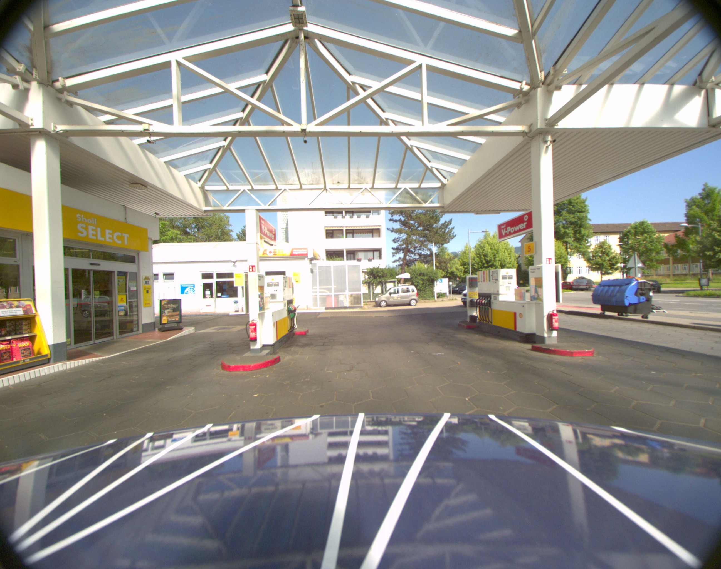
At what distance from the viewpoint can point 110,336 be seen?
28.4ft

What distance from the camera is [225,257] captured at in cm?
1721

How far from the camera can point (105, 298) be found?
8736mm

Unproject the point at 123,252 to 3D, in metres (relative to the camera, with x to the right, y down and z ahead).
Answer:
(-7.36, -1.08, 7.81)

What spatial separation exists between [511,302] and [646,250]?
65.0 meters

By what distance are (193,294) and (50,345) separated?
1304cm

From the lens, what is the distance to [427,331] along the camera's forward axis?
30.0 feet

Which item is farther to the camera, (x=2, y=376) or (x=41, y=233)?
(x=41, y=233)

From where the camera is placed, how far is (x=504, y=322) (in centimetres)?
712

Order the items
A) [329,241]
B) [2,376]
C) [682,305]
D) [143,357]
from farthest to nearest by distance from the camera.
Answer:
[329,241]
[682,305]
[143,357]
[2,376]

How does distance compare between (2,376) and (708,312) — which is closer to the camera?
(2,376)

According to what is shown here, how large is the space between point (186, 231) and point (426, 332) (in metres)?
43.3

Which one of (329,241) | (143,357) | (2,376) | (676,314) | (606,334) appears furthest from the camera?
(329,241)

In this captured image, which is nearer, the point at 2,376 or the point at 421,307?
the point at 2,376

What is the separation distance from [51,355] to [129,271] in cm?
379

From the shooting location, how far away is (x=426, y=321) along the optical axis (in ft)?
39.0

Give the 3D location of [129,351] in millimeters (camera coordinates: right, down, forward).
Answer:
(-6691, 1848, 7294)

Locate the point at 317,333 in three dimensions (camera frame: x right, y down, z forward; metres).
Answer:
(-1.69, 1.76, 9.70)

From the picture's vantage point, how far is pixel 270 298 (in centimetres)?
697

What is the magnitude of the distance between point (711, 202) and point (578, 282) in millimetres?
22262

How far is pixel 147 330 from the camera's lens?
8980mm

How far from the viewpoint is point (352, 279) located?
22.4 meters

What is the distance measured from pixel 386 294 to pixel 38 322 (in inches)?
675
